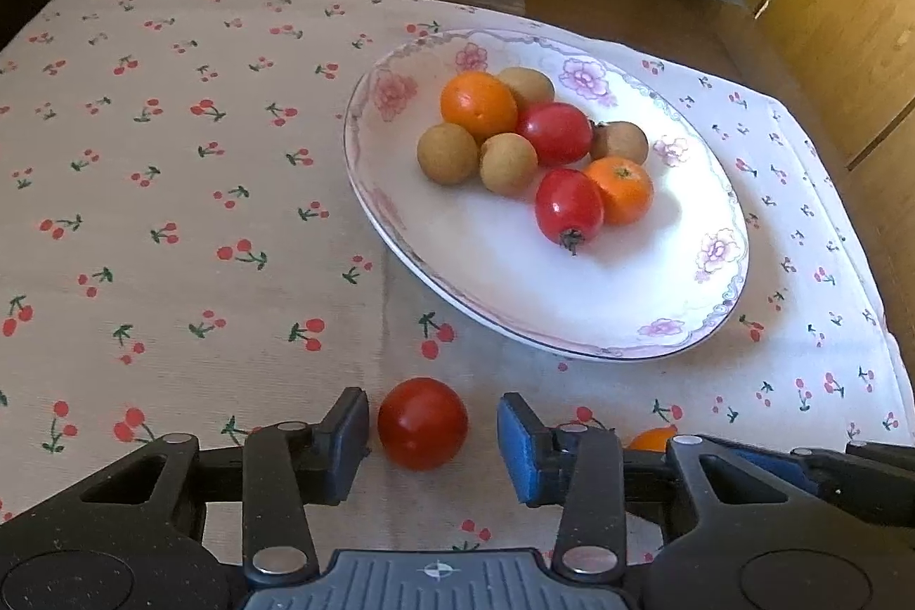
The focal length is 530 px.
<question>For the longest reach from an image edge to the white floral plate seen at (644,291), should the arm enter from the right or left edge?</question>
<answer>left</answer>
<question>If this photo were printed on thin paper and viewed from the front, which side would the white floral plate seen at (644,291) be on, right or left?</question>
<answer>right</answer>
